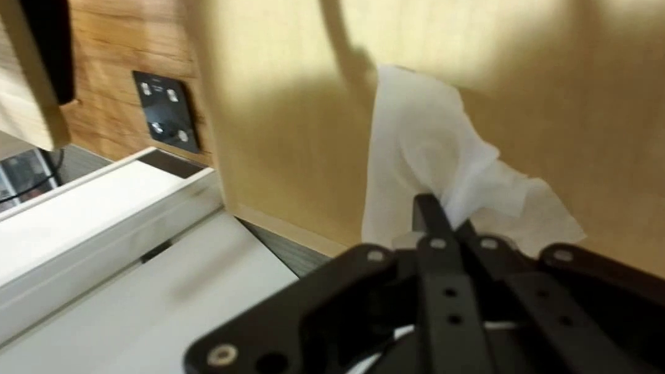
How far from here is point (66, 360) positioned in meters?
1.234

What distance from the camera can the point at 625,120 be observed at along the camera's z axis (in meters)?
0.142

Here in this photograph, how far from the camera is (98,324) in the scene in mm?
1330

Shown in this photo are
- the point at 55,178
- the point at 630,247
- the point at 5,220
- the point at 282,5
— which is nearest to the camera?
the point at 630,247

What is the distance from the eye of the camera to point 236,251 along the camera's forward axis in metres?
1.660

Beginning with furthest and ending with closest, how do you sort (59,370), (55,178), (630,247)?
(55,178) → (59,370) → (630,247)

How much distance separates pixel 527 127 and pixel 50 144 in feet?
1.484

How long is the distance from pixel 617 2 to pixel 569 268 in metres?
0.082

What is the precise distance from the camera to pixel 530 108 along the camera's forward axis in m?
0.159

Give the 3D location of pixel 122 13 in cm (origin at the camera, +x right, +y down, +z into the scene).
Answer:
(-71.0, -58.9, 157.7)

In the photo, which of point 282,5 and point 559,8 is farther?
point 282,5

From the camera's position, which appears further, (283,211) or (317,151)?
(283,211)

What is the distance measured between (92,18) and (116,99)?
309mm

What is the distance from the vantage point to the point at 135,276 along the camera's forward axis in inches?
58.47

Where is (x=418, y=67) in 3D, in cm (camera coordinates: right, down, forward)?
(3.5, -4.8, 17.8)

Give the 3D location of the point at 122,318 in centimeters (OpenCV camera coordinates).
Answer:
(-60.8, 38.2, 135.9)

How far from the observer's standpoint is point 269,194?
0.275 m

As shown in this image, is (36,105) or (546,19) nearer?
(546,19)

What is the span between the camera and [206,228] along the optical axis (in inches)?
67.68

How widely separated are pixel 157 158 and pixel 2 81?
1417 mm

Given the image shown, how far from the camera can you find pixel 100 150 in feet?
7.097

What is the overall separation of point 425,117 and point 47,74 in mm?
404

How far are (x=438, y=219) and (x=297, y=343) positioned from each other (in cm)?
7.0
